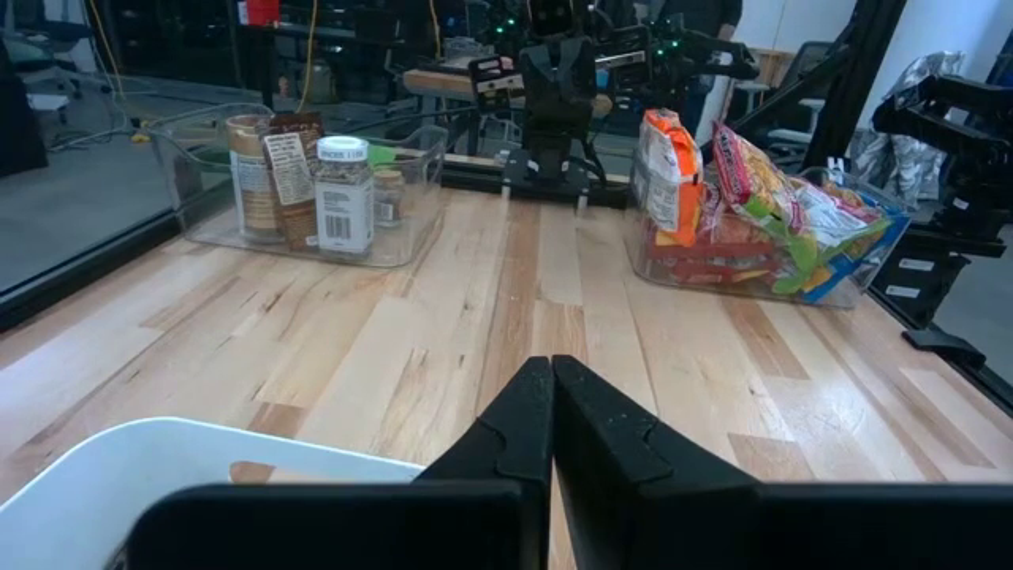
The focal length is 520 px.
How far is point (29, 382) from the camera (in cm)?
30.9
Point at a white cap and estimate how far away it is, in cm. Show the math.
Pixel: (339, 149)
Opposite edges: (318, 149), (368, 149)
Size in pixels = 368 - 318 = 50 px
Real size ≈ 4.1 cm
Depth = focal length × real size / size in pixels = 520 × 4.1 / 50 = 42.6 cm
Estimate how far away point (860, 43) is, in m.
0.606
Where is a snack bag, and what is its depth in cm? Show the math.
Pixel: (670, 160)
Opposite edges: (668, 111), (668, 243)
Size in pixels = 243 - 111 = 132 px
Real size ≈ 12.7 cm
Depth = focal length × real size / size in pixels = 520 × 12.7 / 132 = 50.0 cm
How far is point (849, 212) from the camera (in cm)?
50.2
